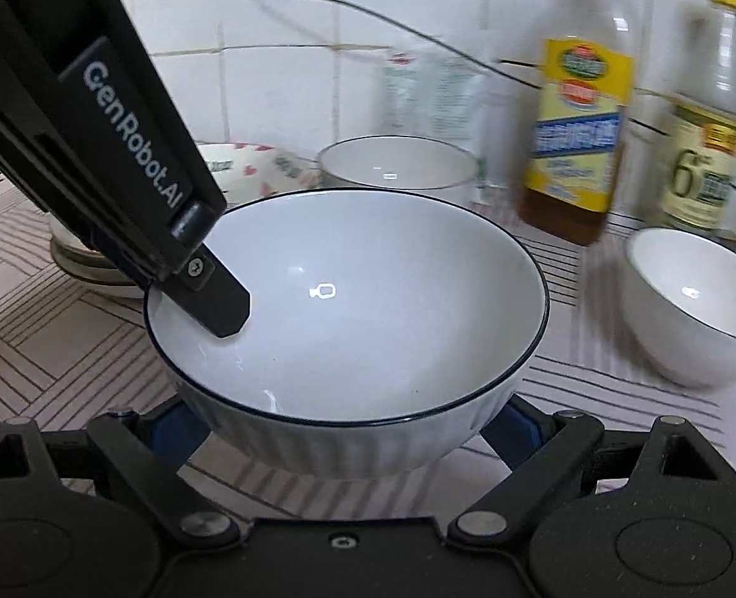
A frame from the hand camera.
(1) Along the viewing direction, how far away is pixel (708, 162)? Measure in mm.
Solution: 286 millimeters
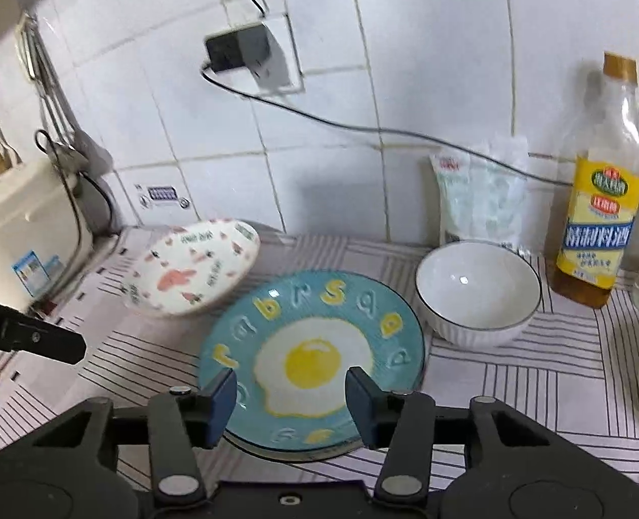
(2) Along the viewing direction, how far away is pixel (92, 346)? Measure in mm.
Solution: 419 millimeters
